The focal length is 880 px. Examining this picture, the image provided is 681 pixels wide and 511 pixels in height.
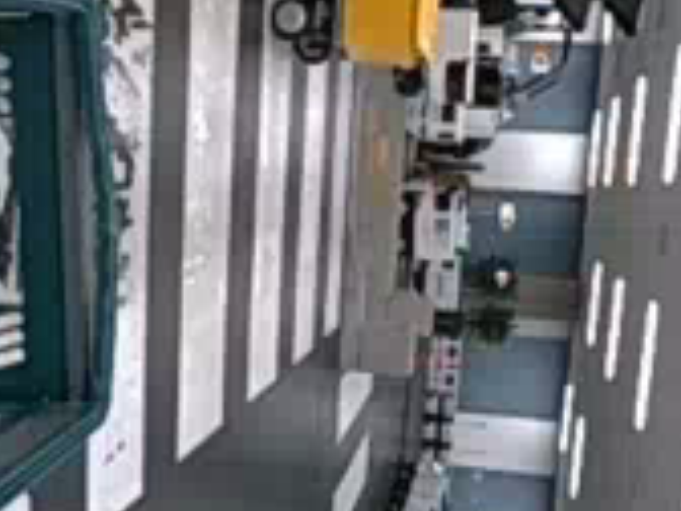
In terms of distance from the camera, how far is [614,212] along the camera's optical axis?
11.36 metres

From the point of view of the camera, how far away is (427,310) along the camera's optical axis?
8.19 metres

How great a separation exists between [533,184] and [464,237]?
447.4 cm

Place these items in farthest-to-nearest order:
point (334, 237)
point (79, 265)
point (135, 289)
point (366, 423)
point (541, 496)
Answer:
point (541, 496)
point (366, 423)
point (334, 237)
point (135, 289)
point (79, 265)

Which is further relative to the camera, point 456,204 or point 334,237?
point 456,204

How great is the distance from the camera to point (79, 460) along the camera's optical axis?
94.68 inches

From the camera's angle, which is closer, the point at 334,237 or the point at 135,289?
the point at 135,289

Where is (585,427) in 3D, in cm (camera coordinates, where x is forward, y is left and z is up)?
(1144.0, -321.2, -227.6)

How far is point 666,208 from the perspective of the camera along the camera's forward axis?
27.140 feet

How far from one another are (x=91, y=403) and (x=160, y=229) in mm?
2527

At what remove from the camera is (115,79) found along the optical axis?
98.84 inches

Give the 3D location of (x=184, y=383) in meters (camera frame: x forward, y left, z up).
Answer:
(3.217, 0.578, -0.476)

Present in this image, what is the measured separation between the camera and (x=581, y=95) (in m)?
13.57

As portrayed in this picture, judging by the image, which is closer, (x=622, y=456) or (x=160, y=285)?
(x=160, y=285)

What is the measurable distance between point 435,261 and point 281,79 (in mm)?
5180

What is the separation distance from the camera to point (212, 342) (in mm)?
3508

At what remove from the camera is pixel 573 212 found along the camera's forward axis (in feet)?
44.46

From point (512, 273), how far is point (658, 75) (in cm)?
493.2

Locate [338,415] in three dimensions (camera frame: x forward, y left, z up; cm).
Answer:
(674.1, 1.9, -124.9)

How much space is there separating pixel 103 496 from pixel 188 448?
2.400 ft

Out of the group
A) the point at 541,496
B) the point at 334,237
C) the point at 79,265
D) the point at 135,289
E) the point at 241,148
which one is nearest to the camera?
the point at 79,265

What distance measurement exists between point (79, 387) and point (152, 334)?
8.322 ft

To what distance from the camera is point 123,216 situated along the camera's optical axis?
259.1 centimetres
